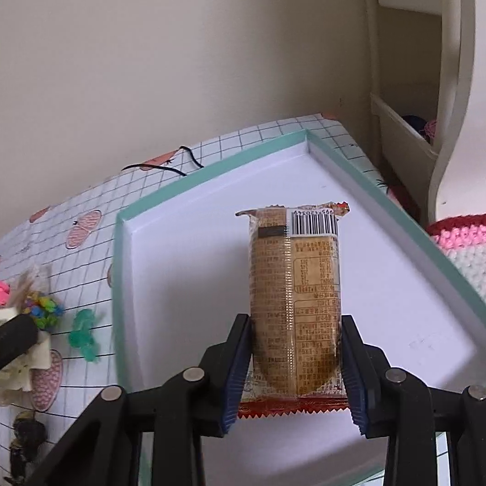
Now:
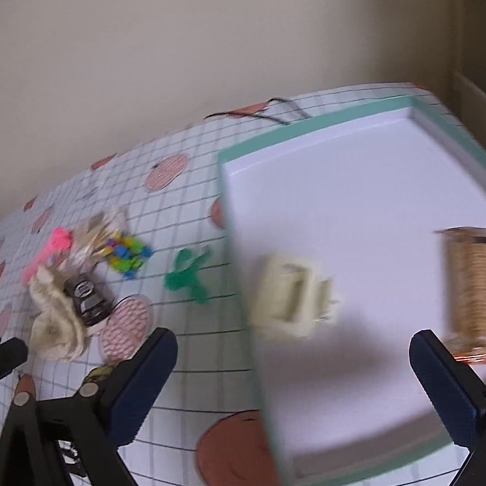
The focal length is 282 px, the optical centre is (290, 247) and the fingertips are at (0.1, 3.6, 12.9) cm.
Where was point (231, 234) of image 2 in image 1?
[116, 296]
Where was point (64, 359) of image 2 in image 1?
[4, 403]
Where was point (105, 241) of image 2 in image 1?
[27, 300]
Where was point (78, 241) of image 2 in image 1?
[11, 297]
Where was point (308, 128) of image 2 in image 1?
[203, 178]
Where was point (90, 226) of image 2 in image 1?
[19, 283]
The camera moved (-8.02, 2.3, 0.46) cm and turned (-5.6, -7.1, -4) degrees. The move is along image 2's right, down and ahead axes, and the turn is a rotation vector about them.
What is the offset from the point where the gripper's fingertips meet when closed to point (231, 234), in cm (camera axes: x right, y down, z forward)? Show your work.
Match in image 1: (116, 296)
Lens distortion: too large to triangulate
Estimated depth ~ 21.6 cm
Right of the camera = (x - centre x) * depth / focal length = (231 - 290) * 21.6 / 282 = -4.5 cm
Down from the camera = (y - centre y) * depth / focal length = (234 - 247) * 21.6 / 282 = -1.0 cm
Offset = (right, down, depth) - fingertips = (-4.5, -1.0, 21.6) - (0.1, 3.6, 12.9) = (-4.6, -4.6, 8.7) cm
Between the fingers? no
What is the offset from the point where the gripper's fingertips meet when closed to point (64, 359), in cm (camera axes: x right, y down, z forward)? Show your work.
Match in image 1: (4, 403)
Lens distortion: too large to triangulate
Estimated depth ~ 17.8 cm
Right of the camera ~ -20.5 cm
Down from the camera ~ 10.2 cm
Offset = (right, down, depth) - fingertips = (-20.5, 10.2, 17.8) - (0.1, 3.6, 12.9) = (-20.6, 6.6, 4.9) cm
Between the fingers? no
